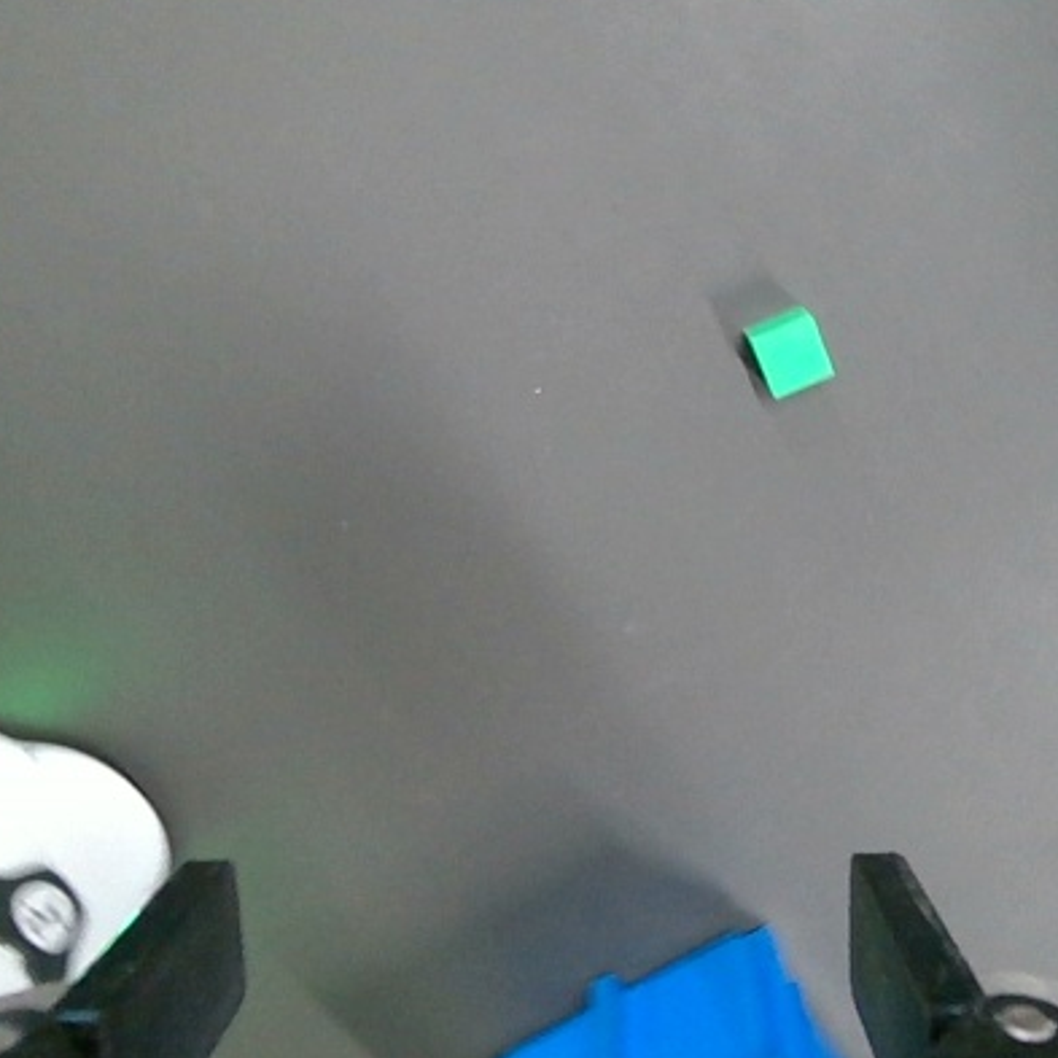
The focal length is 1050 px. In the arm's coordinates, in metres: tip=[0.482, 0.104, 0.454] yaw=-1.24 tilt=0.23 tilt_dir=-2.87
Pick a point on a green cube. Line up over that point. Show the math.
Green cube: pixel (787, 345)
Where the gripper would land: (604, 387)
Gap right in the image ~ 0.099 m
Gap up in the image ~ 0.026 m
Image right, in the arm's axes = (cos(yaw), sin(yaw)) = (cos(-1.24), sin(-1.24)) = (0.325, -0.946)
Image up, in the arm's axes = (-sin(yaw), cos(yaw)) = (0.946, 0.325)
Move = gap right * image right + gap up * image up = 0.099 * (0.325, -0.946) + 0.026 * (0.946, 0.325) = (0.057, -0.085) m
New position = tip + move = (0.482, 0.104) + (0.057, -0.085) = (0.539, 0.019) m
Length of the move = sqrt(0.057**2 + (-0.085)**2) = 0.102 m
Already lined up (within 0.02 m)? 0.102 >= 0.02, so no
